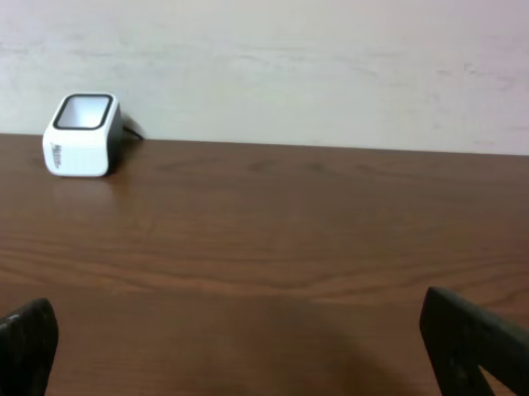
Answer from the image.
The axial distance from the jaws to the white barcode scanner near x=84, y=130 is 15.7 in.
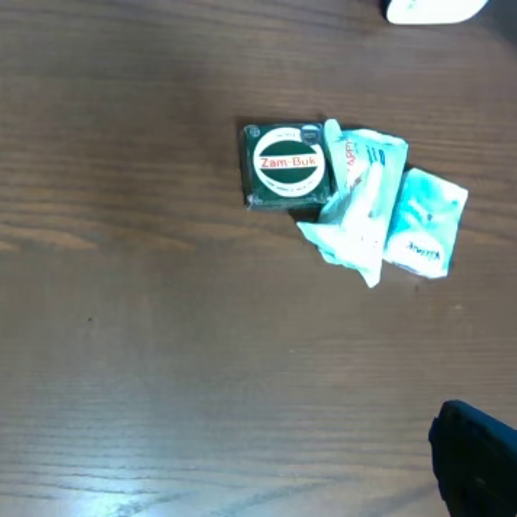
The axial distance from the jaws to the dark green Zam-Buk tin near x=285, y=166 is 11.3 in.
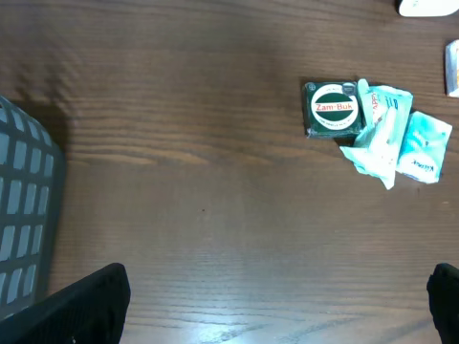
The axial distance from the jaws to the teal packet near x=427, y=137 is 10.8 in.
